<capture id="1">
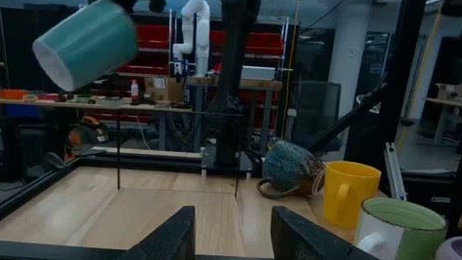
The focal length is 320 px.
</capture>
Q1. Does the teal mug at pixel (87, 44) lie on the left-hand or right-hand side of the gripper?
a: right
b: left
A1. b

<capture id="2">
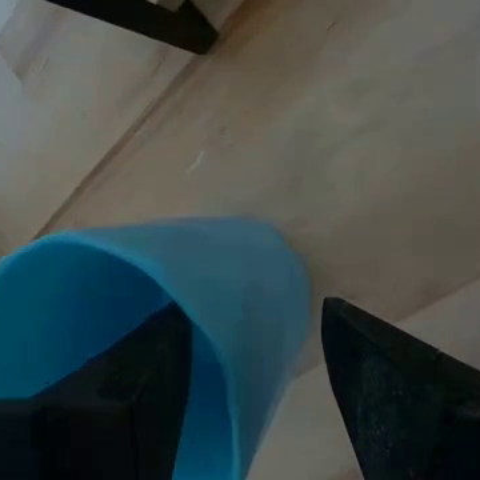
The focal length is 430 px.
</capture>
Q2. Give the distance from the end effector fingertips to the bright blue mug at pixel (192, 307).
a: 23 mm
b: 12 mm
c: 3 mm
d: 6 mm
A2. a

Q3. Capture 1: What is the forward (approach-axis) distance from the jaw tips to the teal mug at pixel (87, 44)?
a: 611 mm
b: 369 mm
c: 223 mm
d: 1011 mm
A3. b

